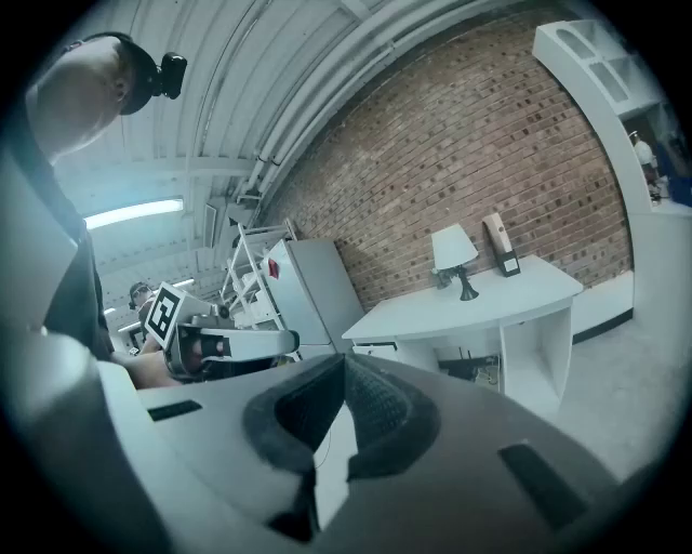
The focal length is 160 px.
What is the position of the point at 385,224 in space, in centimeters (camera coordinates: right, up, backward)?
(31.5, 39.2, -123.0)

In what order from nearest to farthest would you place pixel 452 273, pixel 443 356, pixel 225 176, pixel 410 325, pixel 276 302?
1. pixel 410 325
2. pixel 452 273
3. pixel 443 356
4. pixel 276 302
5. pixel 225 176

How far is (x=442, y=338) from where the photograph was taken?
3.520ft

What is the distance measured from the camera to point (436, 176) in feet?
2.970

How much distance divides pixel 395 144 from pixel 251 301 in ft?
7.773

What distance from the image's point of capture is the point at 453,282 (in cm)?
94.9

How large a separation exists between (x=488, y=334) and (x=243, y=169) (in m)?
2.781

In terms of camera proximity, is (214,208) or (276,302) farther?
(214,208)

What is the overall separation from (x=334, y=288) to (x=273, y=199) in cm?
165.2

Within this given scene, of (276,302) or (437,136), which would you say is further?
(276,302)

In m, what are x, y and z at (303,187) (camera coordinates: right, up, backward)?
(-0.462, 0.957, -1.648)

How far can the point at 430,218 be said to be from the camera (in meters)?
1.012

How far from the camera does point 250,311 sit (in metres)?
1.965

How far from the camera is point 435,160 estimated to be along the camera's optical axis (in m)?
0.871

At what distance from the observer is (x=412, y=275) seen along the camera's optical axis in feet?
3.963

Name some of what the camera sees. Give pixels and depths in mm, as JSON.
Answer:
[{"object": "lamp", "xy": [457, 256], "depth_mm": 615}]

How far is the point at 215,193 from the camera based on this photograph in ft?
5.811

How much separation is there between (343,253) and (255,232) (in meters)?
1.017
